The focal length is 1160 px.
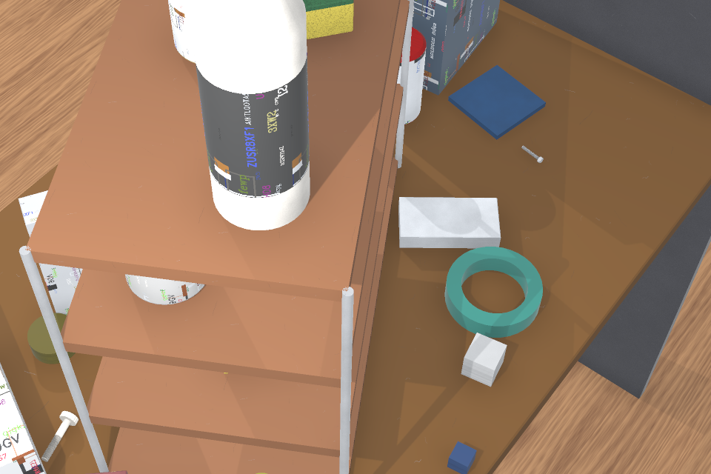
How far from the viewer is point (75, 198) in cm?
90.3

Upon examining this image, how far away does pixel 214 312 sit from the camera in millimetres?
998

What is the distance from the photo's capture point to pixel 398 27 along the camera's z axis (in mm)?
1211

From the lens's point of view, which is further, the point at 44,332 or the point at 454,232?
the point at 454,232

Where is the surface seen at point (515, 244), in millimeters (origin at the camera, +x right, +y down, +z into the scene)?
(192, 8, 1390)

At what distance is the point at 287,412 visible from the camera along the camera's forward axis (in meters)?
1.09

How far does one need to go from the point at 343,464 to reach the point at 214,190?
1.076 feet

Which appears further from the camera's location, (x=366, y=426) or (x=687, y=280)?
(x=687, y=280)

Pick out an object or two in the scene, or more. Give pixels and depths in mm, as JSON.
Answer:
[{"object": "bolt", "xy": [59, 434], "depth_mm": 1216}, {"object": "cube", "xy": [483, 359], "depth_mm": 1253}]

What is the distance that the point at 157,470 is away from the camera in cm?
119.1

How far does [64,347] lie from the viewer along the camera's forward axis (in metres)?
0.98

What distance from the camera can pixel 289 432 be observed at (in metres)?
1.07

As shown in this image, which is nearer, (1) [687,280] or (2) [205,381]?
(2) [205,381]

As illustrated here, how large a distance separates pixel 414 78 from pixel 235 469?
0.53 meters

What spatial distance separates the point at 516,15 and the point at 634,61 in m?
0.18

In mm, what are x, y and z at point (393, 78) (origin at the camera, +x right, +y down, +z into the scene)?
(38, -159, 1167)

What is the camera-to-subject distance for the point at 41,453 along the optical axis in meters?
1.22

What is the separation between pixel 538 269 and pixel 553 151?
187 mm
